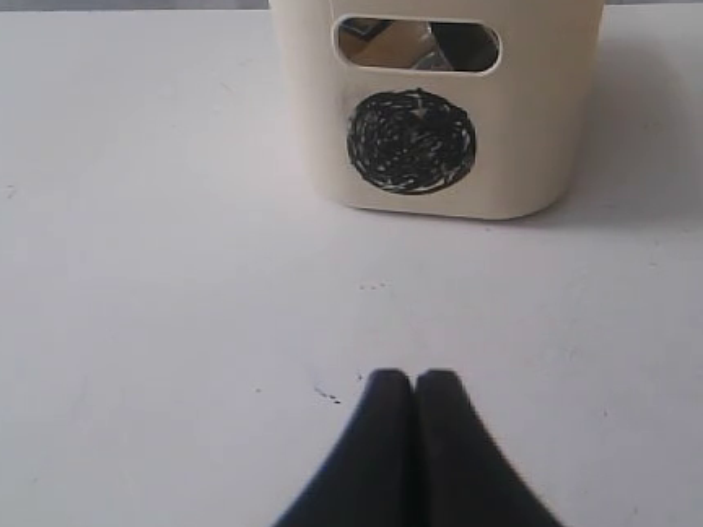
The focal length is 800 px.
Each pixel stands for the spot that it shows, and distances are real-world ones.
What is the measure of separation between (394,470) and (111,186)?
430 millimetres

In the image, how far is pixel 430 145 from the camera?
40.0cm

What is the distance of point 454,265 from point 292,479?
146mm

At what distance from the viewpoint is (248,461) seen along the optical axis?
1.045 feet

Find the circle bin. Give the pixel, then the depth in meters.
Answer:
[534,104], 0.379 meters

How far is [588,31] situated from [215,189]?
0.754 feet

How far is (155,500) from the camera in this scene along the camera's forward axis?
1.008 ft

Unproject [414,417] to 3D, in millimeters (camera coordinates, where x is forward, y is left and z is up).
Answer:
(100, -8, -19)

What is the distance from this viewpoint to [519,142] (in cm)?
39.3

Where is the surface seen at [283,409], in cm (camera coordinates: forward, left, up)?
(33.8, 2.8, -6.0)

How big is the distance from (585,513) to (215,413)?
5.91 inches

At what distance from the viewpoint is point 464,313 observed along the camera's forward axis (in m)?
0.38

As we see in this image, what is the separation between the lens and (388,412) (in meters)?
0.10

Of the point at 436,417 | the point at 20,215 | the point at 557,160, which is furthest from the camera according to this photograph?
the point at 20,215

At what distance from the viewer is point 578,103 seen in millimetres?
404

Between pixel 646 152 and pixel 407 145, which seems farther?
pixel 646 152

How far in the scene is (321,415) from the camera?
0.33 metres

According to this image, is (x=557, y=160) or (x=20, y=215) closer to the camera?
(x=557, y=160)
